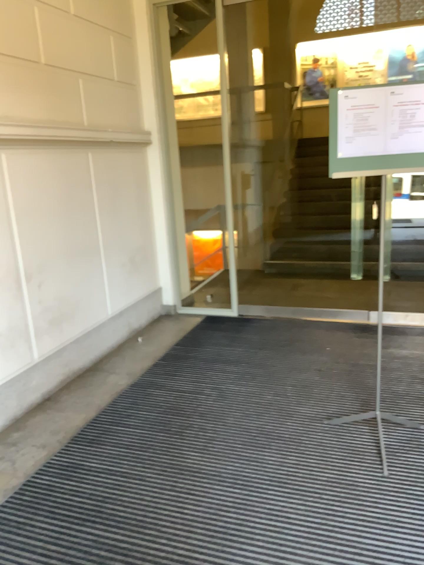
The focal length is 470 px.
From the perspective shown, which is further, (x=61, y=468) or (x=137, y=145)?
(x=137, y=145)

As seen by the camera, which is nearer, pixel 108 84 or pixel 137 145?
pixel 108 84

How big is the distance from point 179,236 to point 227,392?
217cm

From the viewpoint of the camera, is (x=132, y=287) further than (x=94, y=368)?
Yes

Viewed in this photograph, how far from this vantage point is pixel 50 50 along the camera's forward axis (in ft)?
10.6

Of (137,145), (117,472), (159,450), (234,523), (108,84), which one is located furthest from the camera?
(137,145)

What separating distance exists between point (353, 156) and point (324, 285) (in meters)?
2.63

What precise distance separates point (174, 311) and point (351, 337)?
1.83 m

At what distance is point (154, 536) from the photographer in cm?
199

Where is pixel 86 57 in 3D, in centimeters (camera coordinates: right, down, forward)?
(-95, -167, 361)

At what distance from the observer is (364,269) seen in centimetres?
430

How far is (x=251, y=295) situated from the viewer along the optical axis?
4930 mm

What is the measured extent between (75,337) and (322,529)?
2.29m

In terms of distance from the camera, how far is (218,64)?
14.0 feet

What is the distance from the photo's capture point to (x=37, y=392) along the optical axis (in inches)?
124

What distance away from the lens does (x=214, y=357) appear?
12.4ft

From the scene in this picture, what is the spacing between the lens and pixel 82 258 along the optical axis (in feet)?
12.0

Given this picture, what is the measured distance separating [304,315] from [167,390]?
1.80m

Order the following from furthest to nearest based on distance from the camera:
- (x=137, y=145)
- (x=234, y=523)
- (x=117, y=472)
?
(x=137, y=145), (x=117, y=472), (x=234, y=523)

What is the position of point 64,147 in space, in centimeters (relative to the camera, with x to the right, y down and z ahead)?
(-106, -92, 341)

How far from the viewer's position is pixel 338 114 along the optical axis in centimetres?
220

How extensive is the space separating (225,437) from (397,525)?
996 millimetres

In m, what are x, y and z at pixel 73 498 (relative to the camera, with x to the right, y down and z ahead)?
(-0.65, 1.05, 2.24)
